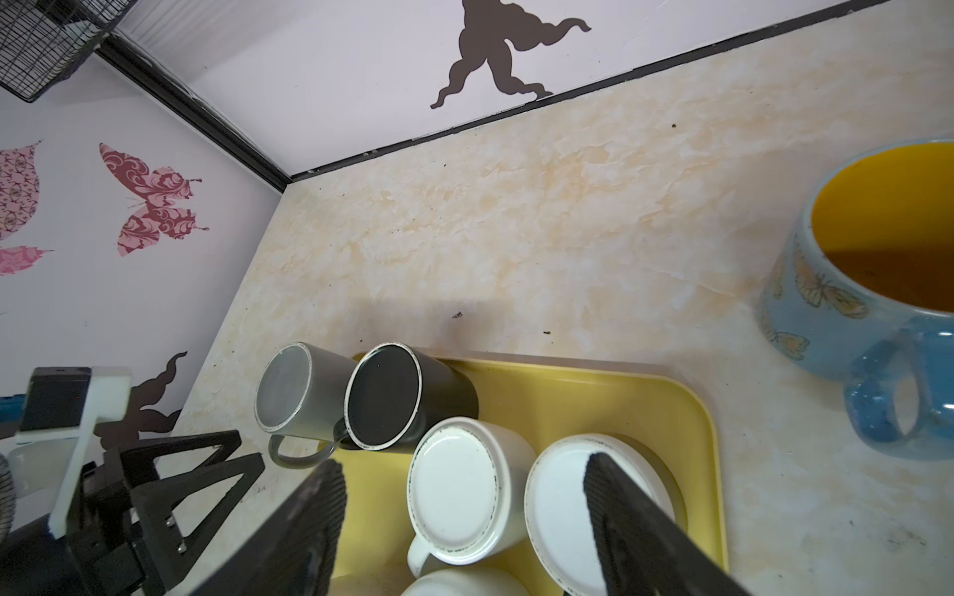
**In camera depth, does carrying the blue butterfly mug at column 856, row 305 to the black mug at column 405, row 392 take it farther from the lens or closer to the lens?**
farther

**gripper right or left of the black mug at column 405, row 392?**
right

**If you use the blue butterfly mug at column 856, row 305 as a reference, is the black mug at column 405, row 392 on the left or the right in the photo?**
left

